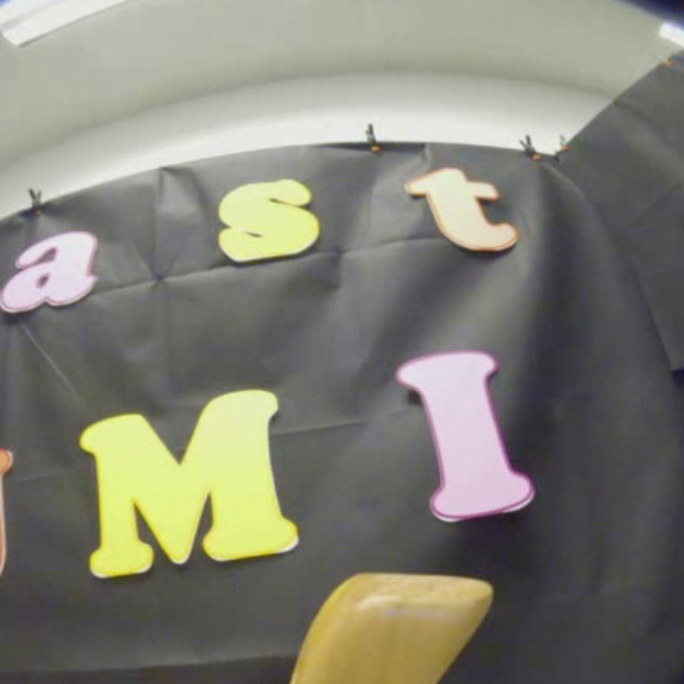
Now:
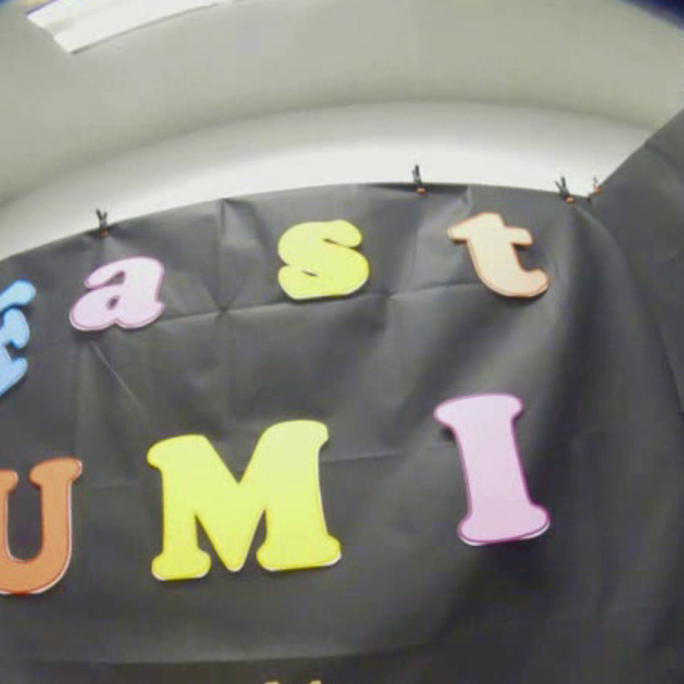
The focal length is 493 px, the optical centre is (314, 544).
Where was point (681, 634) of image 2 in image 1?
out of view
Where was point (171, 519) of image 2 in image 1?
[108, 508]
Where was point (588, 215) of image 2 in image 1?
[556, 172]
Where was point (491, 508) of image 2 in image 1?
[466, 479]
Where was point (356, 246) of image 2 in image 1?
[305, 204]
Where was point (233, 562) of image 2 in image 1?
[178, 553]
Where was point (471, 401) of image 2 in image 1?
[438, 360]
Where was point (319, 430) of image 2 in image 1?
[268, 400]
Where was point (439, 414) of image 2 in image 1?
[402, 376]
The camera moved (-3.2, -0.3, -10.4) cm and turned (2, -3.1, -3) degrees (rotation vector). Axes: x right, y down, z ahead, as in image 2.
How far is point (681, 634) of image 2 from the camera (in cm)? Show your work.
Match in image 1: out of view, so can't triangulate
Depth by eye ≈ 75.9 cm
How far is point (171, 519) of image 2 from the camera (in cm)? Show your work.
Match in image 1: (108, 508)
Lens distortion: too large to triangulate
Depth by eye ≈ 91.2 cm
